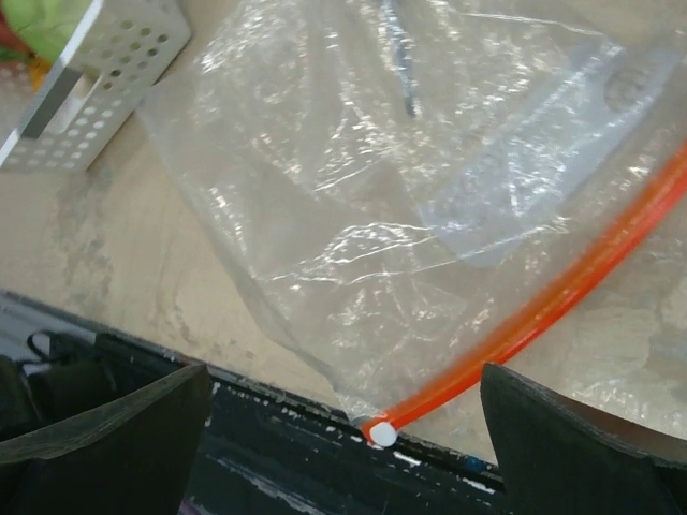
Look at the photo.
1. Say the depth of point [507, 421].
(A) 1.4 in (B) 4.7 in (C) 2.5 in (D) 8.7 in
(B) 4.7 in
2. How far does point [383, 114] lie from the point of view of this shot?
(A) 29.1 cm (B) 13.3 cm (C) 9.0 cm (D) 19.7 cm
(A) 29.1 cm
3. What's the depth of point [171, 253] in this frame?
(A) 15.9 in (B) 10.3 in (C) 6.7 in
(A) 15.9 in
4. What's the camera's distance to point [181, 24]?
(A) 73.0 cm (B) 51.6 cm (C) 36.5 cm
(C) 36.5 cm
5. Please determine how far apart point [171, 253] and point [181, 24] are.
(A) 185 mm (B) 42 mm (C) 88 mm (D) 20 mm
(A) 185 mm
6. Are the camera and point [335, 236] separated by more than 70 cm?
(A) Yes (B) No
(B) No
